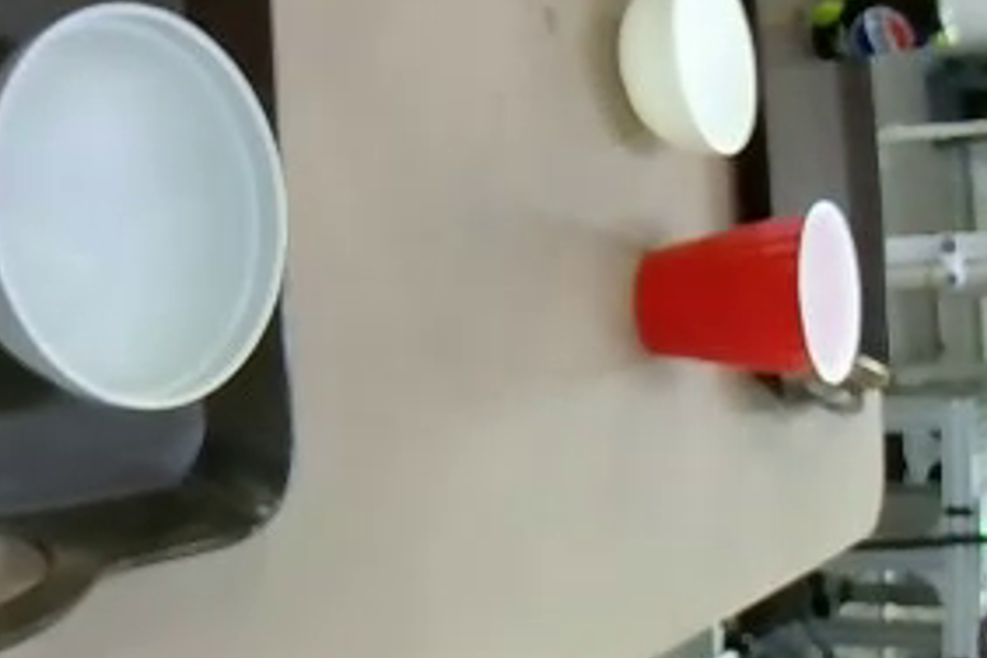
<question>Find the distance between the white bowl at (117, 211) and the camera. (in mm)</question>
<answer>Depth: 387 mm.</answer>
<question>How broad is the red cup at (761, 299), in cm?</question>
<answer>roughly 7.7 cm</answer>
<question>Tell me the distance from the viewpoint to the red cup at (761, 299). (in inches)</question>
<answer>Somewhere near 24.8 in.</answer>
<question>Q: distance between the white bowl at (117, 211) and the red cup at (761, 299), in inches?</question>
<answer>Straight line: 14.6 in.</answer>
